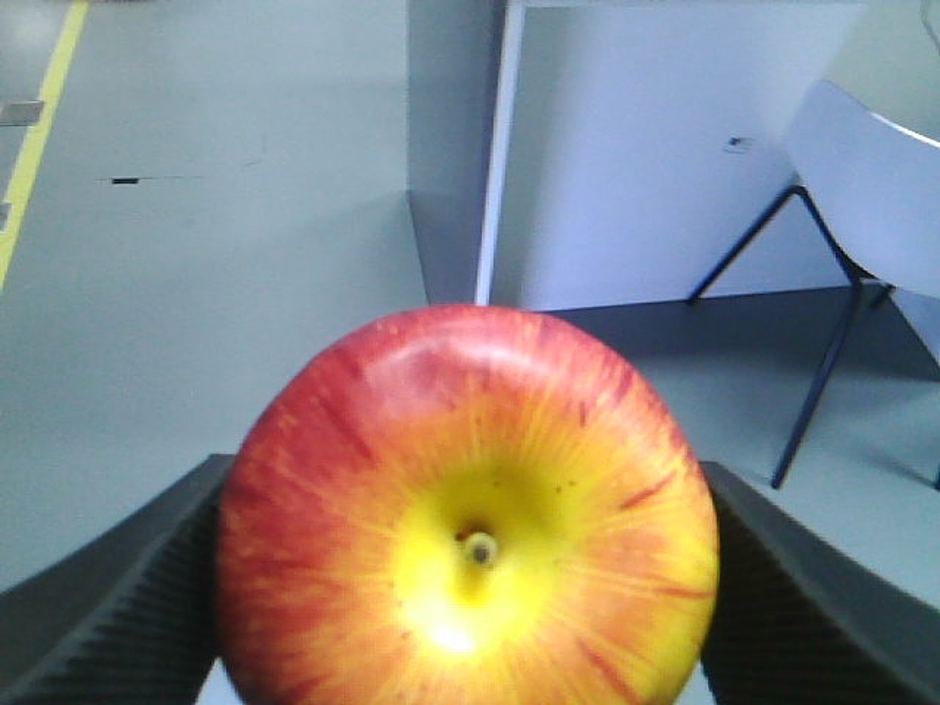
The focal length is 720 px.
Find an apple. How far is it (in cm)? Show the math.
Pixel: (467, 513)
Edges: (221, 504), (711, 504)
Size in pixels = 711 - 221 = 490 px
Actual size ~ 7.0 cm
Depth = focal length * actual size / size in pixels = 720 * 7.0 / 490 = 10.3 cm
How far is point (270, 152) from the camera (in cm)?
201.6
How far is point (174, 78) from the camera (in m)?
2.21
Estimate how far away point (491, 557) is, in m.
0.10
